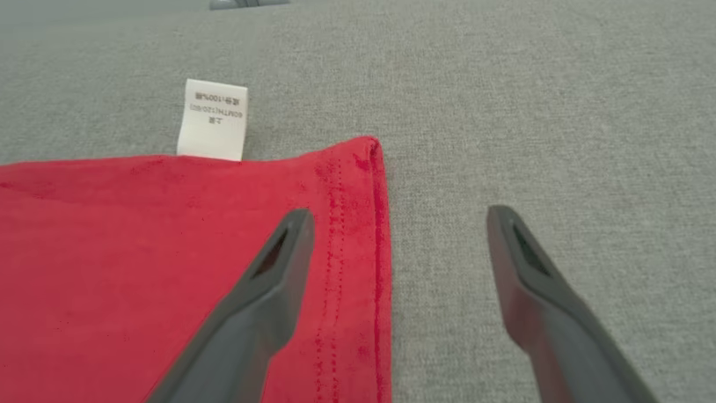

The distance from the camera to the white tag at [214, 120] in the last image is 186 mm.
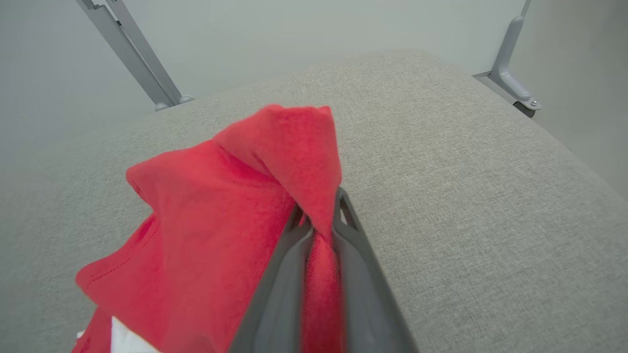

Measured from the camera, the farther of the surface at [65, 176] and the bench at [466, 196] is the surface at [65, 176].
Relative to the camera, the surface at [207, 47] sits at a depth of 557 mm.
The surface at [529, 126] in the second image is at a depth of 233 mm.
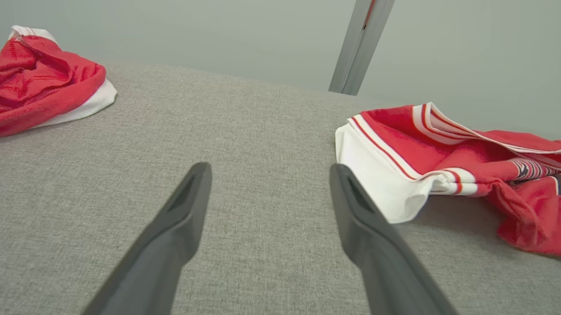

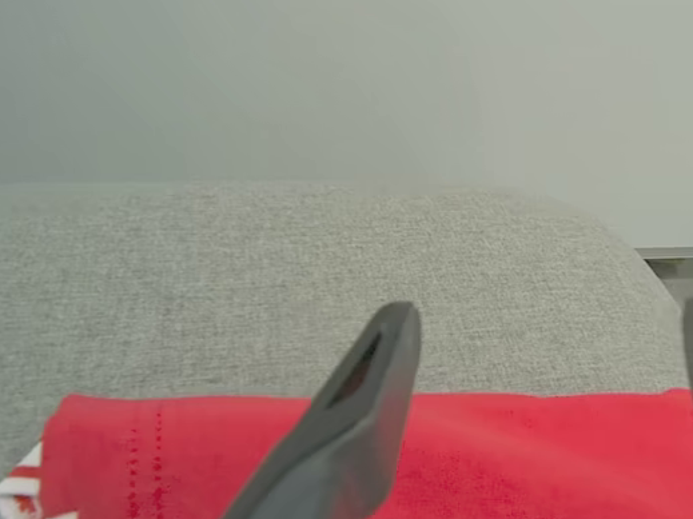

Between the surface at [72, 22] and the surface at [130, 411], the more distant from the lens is the surface at [72, 22].
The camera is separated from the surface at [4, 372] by 232 mm.
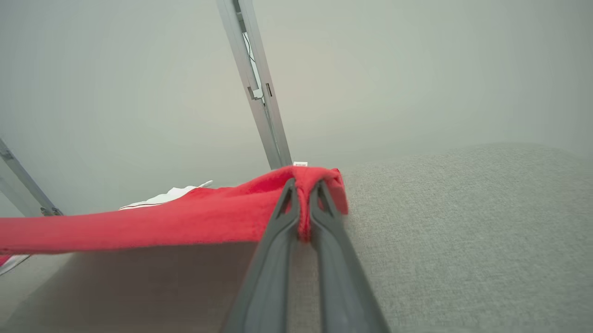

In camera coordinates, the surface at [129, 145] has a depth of 750 mm.
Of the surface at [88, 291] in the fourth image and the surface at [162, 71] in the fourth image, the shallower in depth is the surface at [88, 291] in the fourth image.
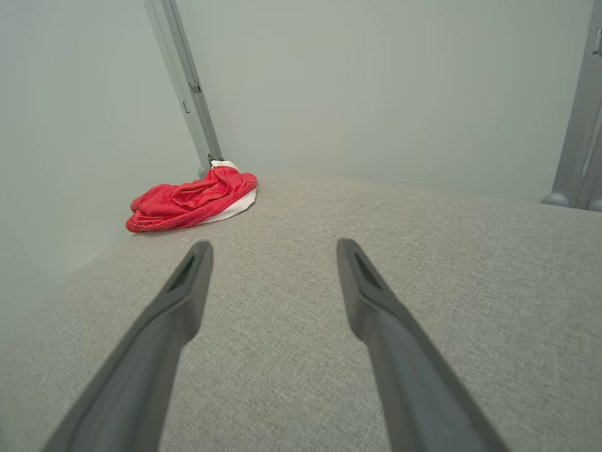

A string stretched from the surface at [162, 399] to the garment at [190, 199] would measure 425 mm.
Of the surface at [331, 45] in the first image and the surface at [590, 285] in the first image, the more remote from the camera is the surface at [331, 45] in the first image.
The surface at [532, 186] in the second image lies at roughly 190 mm from the camera.
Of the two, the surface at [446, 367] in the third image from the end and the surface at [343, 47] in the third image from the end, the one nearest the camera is the surface at [446, 367] in the third image from the end.
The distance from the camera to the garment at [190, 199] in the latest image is 457 mm.
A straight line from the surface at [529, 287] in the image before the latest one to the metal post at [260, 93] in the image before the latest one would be 622 mm long.
